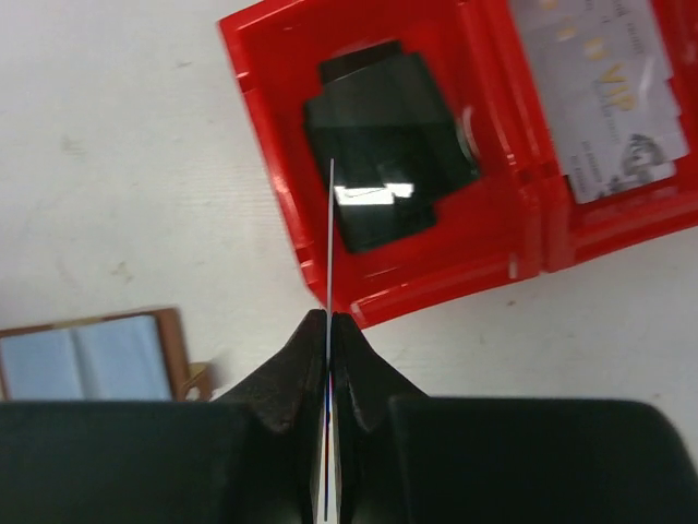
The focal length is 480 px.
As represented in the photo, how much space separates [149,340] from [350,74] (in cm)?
23.0

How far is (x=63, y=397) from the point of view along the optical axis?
1.154 feet

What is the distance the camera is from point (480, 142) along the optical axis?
264mm

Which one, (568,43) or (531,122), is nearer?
(531,122)

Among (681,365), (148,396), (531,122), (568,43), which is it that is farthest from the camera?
(148,396)

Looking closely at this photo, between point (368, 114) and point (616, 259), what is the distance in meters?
0.18

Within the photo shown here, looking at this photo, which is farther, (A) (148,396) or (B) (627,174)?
(A) (148,396)

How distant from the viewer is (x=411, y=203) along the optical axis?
0.952 feet

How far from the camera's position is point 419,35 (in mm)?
286

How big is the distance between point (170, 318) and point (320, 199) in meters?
0.15

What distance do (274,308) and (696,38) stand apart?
290 mm

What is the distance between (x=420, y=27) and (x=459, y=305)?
0.17 meters

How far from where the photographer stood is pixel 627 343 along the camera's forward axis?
0.985 ft

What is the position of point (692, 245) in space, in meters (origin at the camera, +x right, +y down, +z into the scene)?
(0.208, -0.010, 0.289)

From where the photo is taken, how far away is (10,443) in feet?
0.10

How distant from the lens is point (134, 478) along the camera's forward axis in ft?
0.10

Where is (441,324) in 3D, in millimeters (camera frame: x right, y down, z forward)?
(61, 41, 314)

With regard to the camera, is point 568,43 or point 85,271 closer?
point 568,43

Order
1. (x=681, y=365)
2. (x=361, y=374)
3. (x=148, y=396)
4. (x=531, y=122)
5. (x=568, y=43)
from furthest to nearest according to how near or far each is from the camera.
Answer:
(x=148, y=396)
(x=681, y=365)
(x=568, y=43)
(x=531, y=122)
(x=361, y=374)

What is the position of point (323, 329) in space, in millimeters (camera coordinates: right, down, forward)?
(-7, 17, 122)

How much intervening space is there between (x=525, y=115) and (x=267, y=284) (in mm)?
193

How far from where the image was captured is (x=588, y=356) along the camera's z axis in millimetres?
304

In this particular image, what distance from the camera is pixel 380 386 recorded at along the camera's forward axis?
0.09m

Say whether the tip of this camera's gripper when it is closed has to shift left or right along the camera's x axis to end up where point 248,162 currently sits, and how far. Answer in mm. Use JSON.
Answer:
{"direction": "left", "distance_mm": 61}

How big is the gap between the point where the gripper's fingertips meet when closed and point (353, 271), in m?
0.16

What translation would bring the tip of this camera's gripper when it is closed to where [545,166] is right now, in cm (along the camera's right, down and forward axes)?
(9.6, -6.1, 6.7)

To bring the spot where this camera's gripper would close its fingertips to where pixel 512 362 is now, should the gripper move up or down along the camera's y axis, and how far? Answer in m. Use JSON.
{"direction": "down", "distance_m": 0.048}
